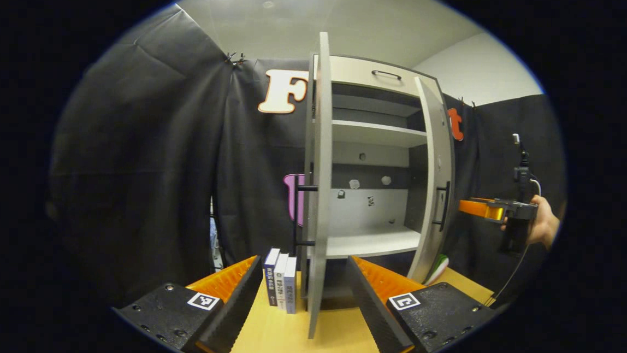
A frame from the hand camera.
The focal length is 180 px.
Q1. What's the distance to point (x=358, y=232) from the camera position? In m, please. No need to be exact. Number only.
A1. 0.69

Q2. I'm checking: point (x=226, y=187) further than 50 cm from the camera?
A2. yep

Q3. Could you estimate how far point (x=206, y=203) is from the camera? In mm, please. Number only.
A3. 636

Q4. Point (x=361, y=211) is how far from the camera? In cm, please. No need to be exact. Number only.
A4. 74

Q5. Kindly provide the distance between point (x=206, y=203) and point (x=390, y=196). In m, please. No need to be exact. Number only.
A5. 0.82

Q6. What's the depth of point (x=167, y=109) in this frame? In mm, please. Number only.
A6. 385

